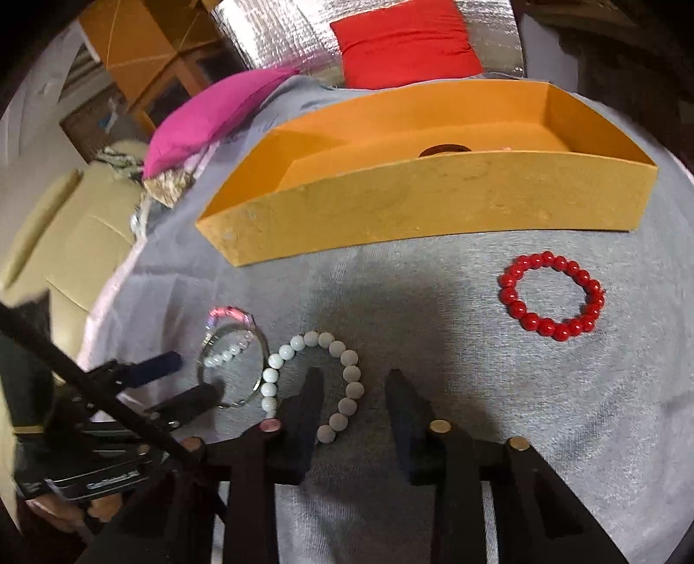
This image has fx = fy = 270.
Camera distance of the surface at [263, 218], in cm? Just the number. 18
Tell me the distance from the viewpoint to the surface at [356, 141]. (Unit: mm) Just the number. 296
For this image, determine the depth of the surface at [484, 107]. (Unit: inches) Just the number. 9
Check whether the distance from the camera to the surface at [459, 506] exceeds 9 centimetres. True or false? false
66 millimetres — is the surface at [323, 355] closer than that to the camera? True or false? false
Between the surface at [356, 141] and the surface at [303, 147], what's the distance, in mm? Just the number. 74
